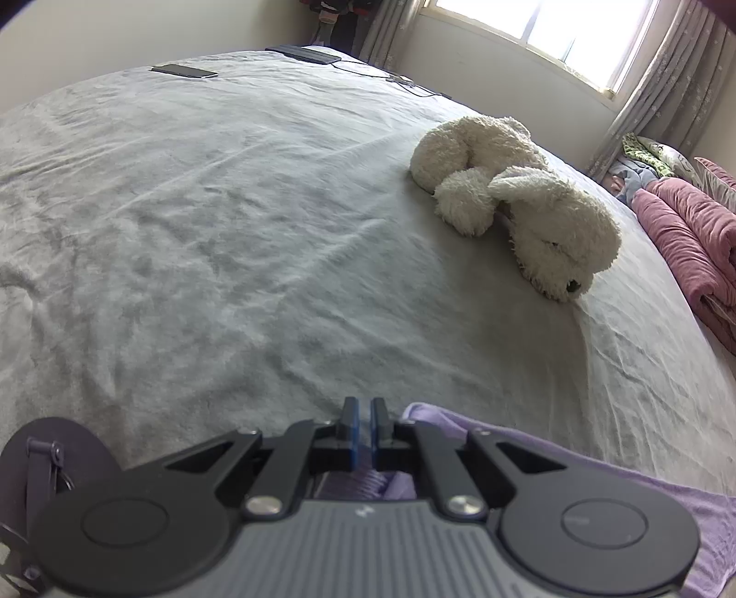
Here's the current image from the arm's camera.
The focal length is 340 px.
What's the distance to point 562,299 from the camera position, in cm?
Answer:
31.1 cm.
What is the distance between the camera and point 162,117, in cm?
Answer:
34.6 cm.
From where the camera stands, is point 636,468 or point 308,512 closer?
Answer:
Point 308,512.
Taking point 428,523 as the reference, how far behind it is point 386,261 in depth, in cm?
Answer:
20.4 cm.
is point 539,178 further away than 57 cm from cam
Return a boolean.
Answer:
False
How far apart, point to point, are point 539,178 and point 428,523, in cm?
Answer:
31.7 cm.
